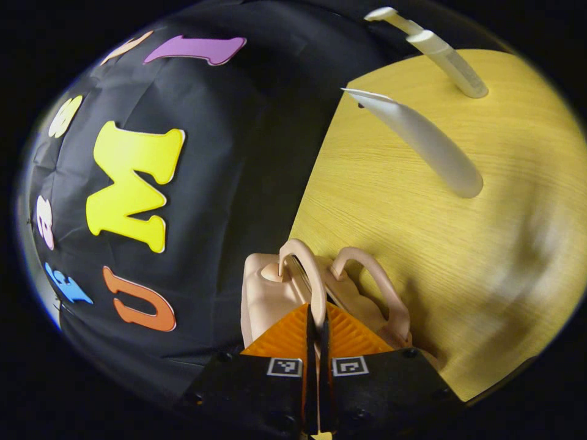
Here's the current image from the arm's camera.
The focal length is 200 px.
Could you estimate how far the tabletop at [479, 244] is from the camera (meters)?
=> 0.137
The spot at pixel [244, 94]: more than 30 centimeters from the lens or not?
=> yep
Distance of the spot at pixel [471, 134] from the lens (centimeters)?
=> 15.1
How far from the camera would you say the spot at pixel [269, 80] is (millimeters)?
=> 375
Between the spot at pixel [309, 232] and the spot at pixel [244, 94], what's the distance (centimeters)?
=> 41.8
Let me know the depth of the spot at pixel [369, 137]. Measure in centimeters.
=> 33.6
